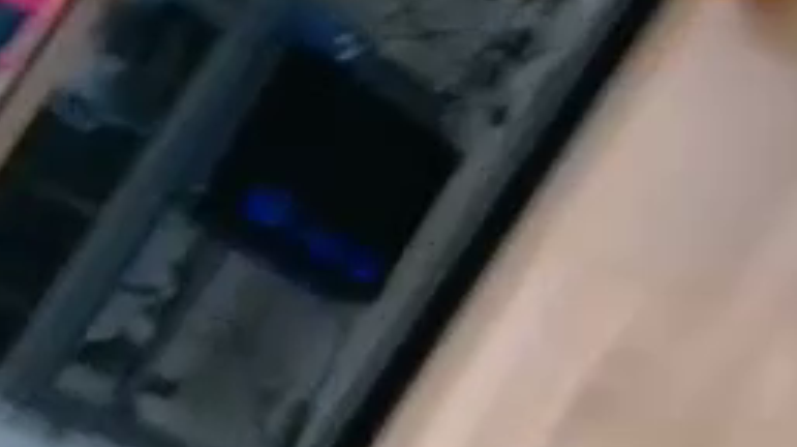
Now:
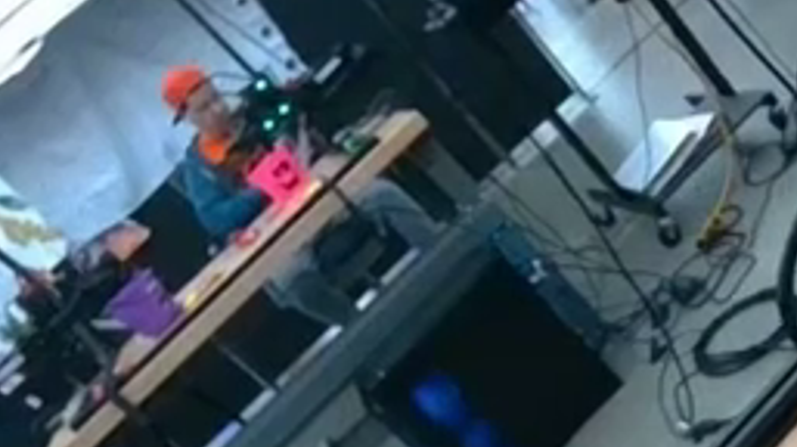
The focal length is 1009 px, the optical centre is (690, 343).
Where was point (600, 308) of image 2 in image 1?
[427, 78]
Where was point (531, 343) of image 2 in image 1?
[359, 127]
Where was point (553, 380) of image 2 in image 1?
[389, 165]
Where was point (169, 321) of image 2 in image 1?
out of view
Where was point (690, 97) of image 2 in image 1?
out of view
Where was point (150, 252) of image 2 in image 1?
out of view
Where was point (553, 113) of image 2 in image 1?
out of view
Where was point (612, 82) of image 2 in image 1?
out of view
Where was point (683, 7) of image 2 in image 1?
out of view
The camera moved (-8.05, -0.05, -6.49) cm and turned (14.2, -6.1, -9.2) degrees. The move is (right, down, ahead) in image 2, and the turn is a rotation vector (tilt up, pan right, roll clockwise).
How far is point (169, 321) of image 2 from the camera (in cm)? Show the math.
In image 1: out of view, so can't triangulate
Depth by eye ~ 276.3 cm
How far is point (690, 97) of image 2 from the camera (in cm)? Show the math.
In image 1: out of view, so can't triangulate
Depth by eye ~ 371.3 cm
